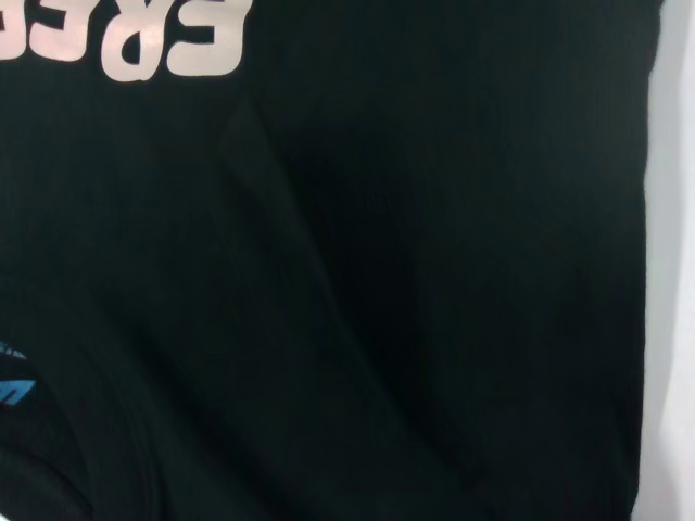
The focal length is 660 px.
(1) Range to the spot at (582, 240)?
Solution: around 21.0 cm
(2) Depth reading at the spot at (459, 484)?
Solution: around 20.8 cm
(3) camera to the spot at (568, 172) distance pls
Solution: around 21.5 cm
